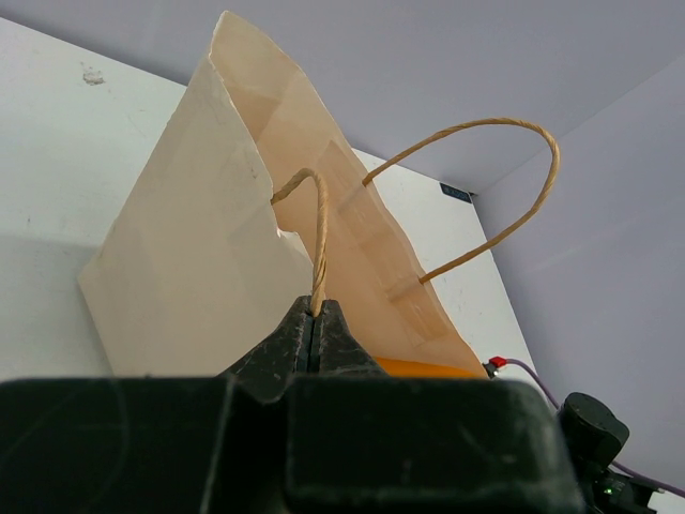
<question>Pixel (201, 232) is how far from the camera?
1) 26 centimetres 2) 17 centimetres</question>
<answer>1</answer>
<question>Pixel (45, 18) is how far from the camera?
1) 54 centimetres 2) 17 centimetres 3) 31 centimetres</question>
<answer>1</answer>
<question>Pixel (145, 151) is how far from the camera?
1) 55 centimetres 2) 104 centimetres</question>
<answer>1</answer>
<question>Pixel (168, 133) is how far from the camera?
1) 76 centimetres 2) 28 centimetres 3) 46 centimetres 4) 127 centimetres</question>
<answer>2</answer>
